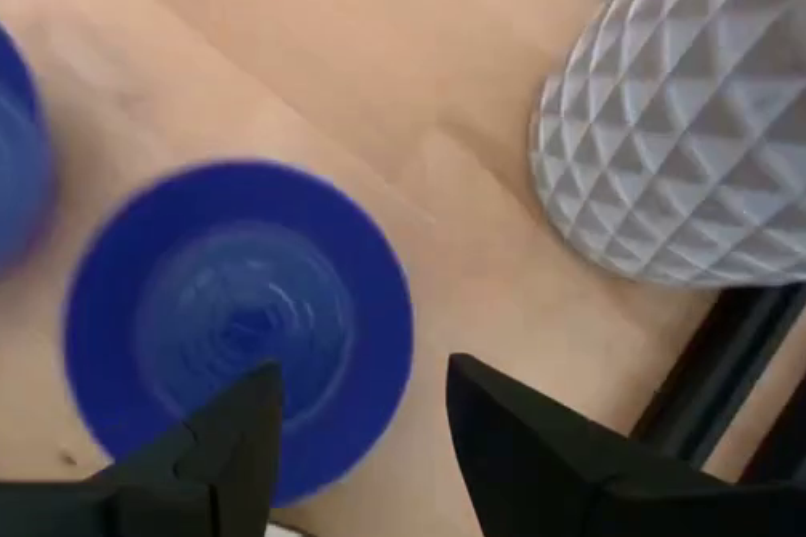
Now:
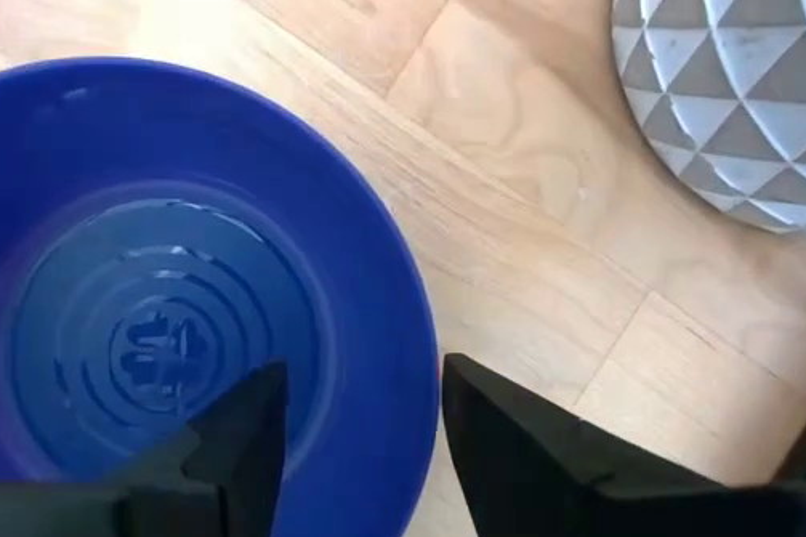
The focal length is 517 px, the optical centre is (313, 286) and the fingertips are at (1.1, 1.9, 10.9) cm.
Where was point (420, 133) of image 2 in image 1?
[411, 205]
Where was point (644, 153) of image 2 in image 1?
[548, 227]
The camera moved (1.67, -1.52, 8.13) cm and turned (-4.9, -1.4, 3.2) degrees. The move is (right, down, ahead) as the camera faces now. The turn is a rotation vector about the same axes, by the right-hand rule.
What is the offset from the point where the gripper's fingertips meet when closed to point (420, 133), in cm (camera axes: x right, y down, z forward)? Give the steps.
Same point in image 1: (411, 205)
Lens distortion: small
Corrected for the turn = (411, 205) rotated by (4.9, 1.4, -3.2) degrees = (420, 153)
Parallax in y = 153 - 133 = 20 px
Pixels from centre = 153 - 286 = -133 px
Depth = (focal length · move down - pixels from centre · move ahead) / parallax = (517 · (-1.52) - (-133) · 8.13) / 20 = (-785.84 - (-1081.29)) / 20 = 295.45 / 20 = 14.8 cm
Right of the camera = (x - centre x) · depth / focal length = (420 - 313) · 14.8 / 517 = 3.1 cm
Down from the camera = (y - centre y) · depth / focal length = (133 - 286) · 14.8 / 517 = -4.4 cm
Offset = (right, down, depth) - fingertips = (3.1, -4.4, 14.8) - (1.1, 1.9, 10.9) = (2.0, -6.3, 3.9) cm
Would the fingertips close on that exact spot? no
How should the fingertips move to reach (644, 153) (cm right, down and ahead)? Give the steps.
Same point in image 1: (548, 227)
Lens distortion: small
Corrected for the turn = (548, 227) rotated by (4.9, 1.4, -3.2) degrees = (562, 167)
Parallax in x = 562 - 644 = -82 px
Pixels from centre = 562 - 313 = 249 px
Depth = (focal length · move right - pixels from centre · move ahead) / parallax = (517 · 1.67 - 249 · 8.13) / (-82) = (863.39 - 2024.37) / (-82) = -1160.98 / (-82) = 14.2 cm
Right of the camera = (x - centre x) · depth / focal length = (644 - 313) · 14.2 / 517 = 9.1 cm
Down from the camera = (y - centre y) · depth / focal length = (153 - 286) · 14.2 / 517 = -3.7 cm
Offset = (right, down, depth) - fingertips = (9.1, -3.7, 14.2) - (1.1, 1.9, 10.9) = (8.0, -5.6, 3.3) cm
Would the fingertips close on that exact spot? no
